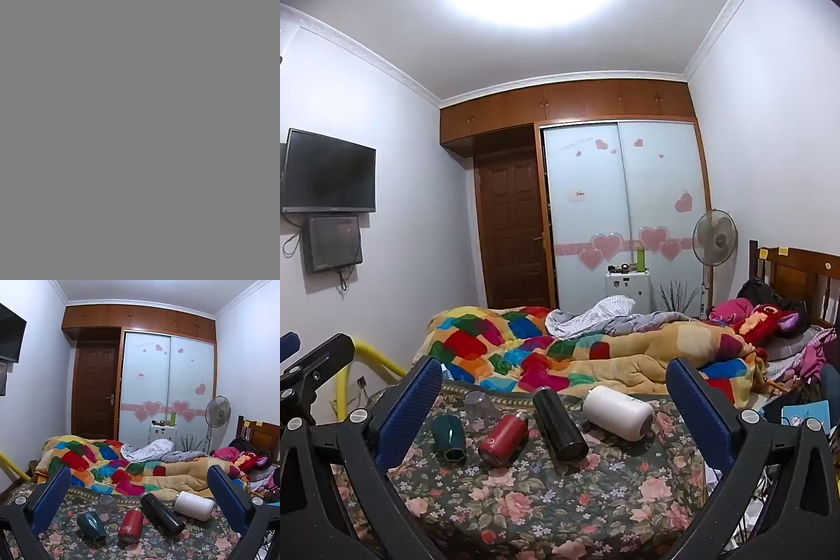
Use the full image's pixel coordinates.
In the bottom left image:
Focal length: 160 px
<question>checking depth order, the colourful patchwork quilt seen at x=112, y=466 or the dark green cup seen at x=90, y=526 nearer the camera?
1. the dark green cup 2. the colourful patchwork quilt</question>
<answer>1.</answer>
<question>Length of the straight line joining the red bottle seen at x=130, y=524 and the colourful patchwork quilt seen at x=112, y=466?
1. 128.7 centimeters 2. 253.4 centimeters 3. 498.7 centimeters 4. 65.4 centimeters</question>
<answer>4.</answer>
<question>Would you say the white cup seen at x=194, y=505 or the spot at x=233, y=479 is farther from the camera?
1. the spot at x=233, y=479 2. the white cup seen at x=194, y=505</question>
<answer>1.</answer>
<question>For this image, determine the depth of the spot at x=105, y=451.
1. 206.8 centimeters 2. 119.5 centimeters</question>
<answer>2.</answer>
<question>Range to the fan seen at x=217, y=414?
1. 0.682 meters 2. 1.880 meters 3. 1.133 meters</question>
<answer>2.</answer>
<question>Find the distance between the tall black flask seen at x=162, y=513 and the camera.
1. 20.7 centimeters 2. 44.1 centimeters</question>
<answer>2.</answer>
